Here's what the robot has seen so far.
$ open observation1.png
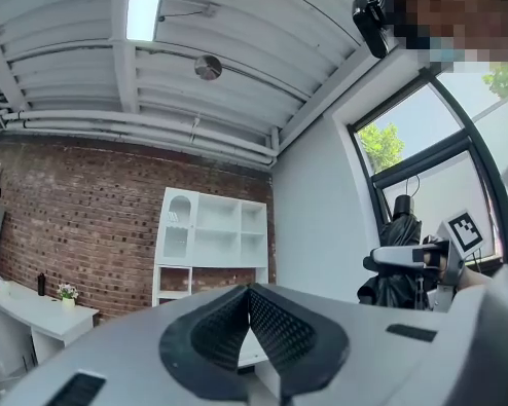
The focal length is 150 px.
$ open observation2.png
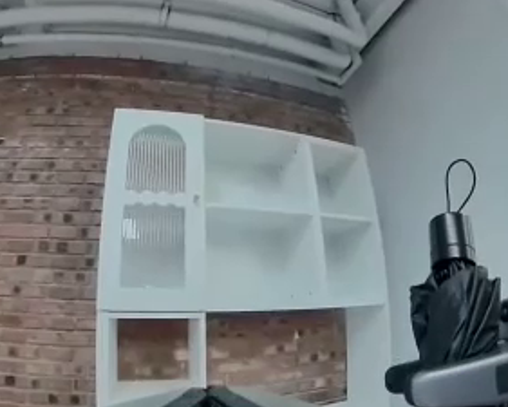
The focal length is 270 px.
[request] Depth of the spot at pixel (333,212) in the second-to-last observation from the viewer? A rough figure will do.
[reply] 1.2 m
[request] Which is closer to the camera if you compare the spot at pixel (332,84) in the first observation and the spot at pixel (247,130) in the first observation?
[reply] The spot at pixel (332,84) in the first observation
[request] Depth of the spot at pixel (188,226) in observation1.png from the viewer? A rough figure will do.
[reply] 1.2 m
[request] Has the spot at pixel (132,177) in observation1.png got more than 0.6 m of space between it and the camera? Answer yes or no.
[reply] Yes
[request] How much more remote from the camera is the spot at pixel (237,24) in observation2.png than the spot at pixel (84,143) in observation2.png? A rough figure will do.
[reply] 0.2 m
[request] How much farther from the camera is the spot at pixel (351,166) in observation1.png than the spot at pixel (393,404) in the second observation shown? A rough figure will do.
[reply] 0.3 m
